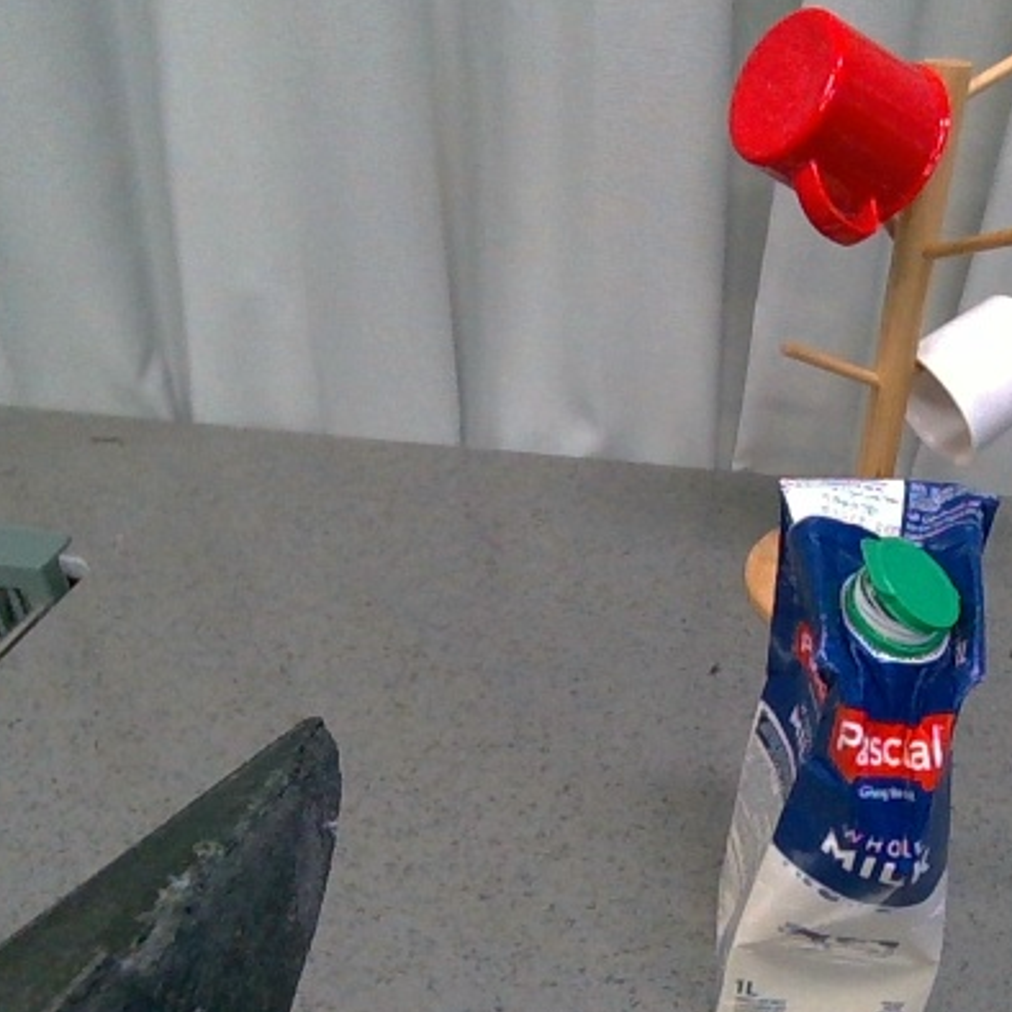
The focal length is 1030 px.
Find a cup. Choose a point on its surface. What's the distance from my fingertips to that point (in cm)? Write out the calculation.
Where the fingertips would meet: at (767, 758), depth ≈ 10.2 cm
Cup: at (846, 119), depth ≈ 40.8 cm
Ahead = object depth - fingertip depth = 40.8 - 10.2 = 30.6 cm
Right of the fingertips ≈ 6.3 cm
Down from the fingertips ≈ -19.9 cm
Straight-line distance = √(ahead² + right² + down²) = √(30.6² + 6.3² + (-19.9)²) = 37.0 cm
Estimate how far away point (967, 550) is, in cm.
29.1
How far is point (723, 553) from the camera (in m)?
0.641
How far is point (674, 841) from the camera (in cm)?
44.7
